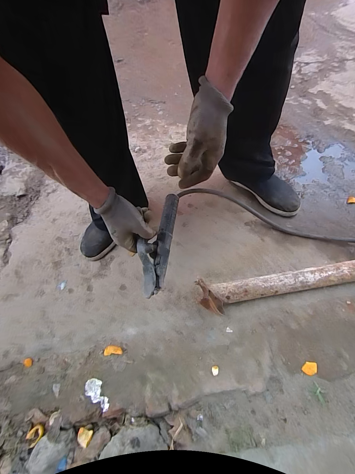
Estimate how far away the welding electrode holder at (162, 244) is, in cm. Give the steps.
Opposite edges: (168, 194), (149, 298)
Physical size ≈ 24.5 cm
Apparent size = √((168 − 149)² + (298 − 194)²) = 106 px
Focal length ≈ 220 px
Depth = focal length × physical size / apparent size = 220 × 24.5 / 106 = 50.8 cm
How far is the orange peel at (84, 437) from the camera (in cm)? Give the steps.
Opposite edges: (84, 427), (84, 448)
Physical size ≈ 4.3 cm
Apparent size = 448 − 427 = 21 px
Depth = focal length × physical size / apparent size = 220 × 4.3 / 21 = 45.0 cm
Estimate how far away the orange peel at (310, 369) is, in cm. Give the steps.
Opposite edges: (301, 368), (317, 368)
Physical size ≈ 3.5 cm
Apparent size = 317 − 301 = 16 px
Depth = focal length × physical size / apparent size = 220 × 3.5 / 16 = 48.1 cm
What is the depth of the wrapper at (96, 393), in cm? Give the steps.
Opposite edges: (90, 378), (103, 413)
Physical size ≈ 7.9 cm
Apparent size = √((103 − 90)² + (413 − 378)²) = 37 px
Depth = focal length × physical size / apparent size = 220 × 7.9 / 37 = 47.0 cm
